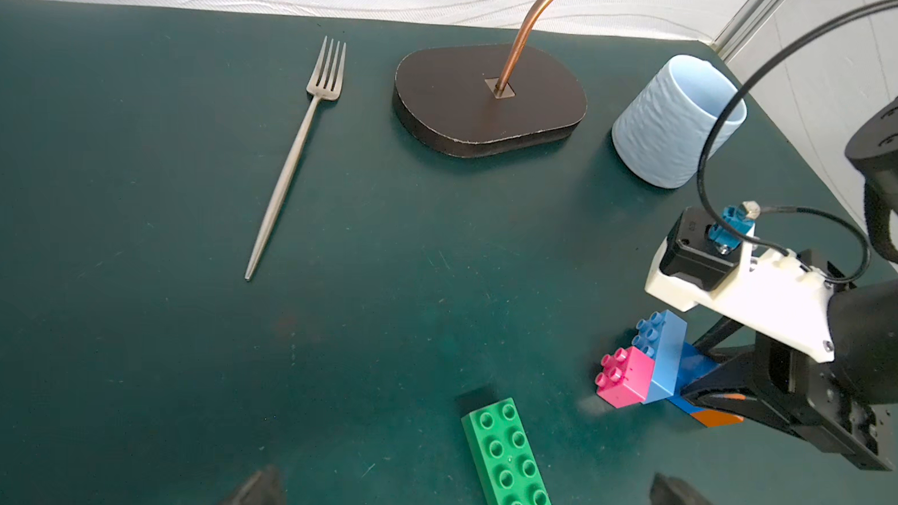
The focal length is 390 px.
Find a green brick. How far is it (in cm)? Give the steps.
Location: (508, 468)
Edges: (478, 474), (532, 456)
Size in the image = √((532 - 478)² + (474 - 456)²) = 57 px
Real size ≈ 3.3 cm
Depth = focal length × real size / size in the image = 390 × 3.3 / 57 = 22.6 cm
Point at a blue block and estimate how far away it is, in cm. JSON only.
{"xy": [661, 332], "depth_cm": 28.8}
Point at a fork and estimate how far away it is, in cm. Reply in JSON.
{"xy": [324, 86], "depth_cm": 33.5}
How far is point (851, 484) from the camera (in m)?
0.323
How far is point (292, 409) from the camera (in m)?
0.224
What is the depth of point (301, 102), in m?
0.322
